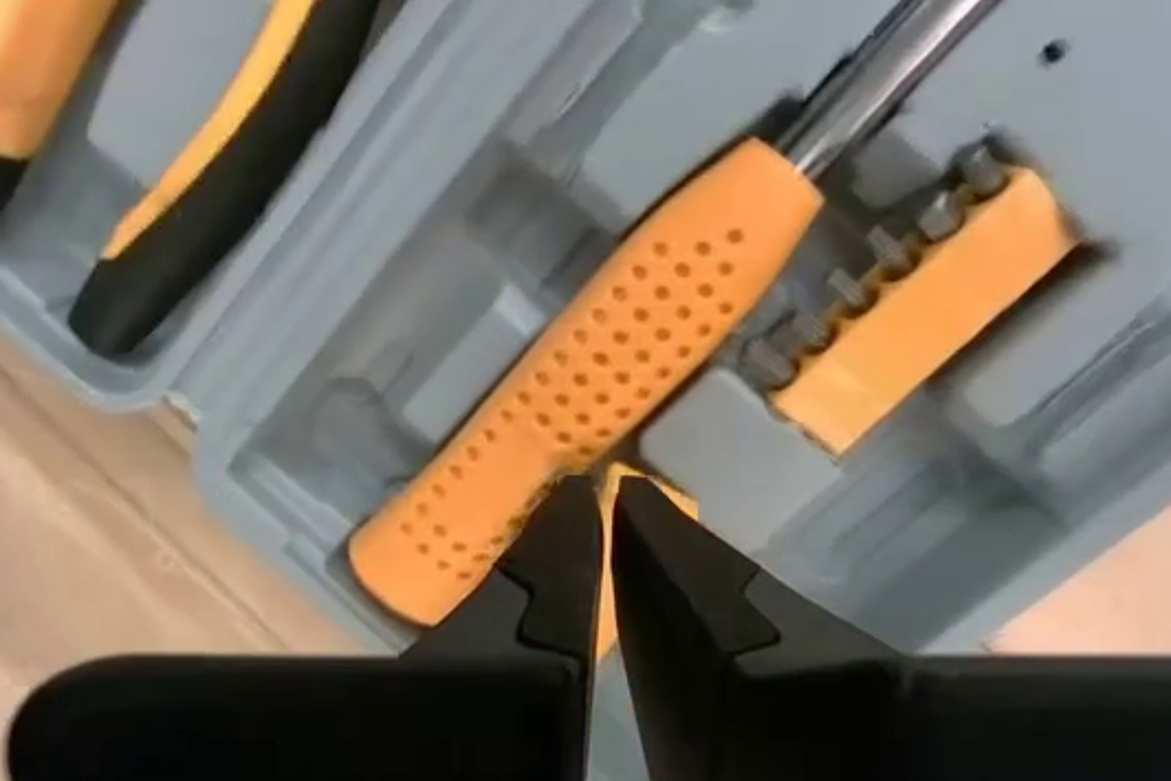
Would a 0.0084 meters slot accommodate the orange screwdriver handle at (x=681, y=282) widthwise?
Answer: no
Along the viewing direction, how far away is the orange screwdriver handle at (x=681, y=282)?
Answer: 11.0 centimeters
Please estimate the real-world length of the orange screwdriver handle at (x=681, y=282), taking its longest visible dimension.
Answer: 10.1 centimeters
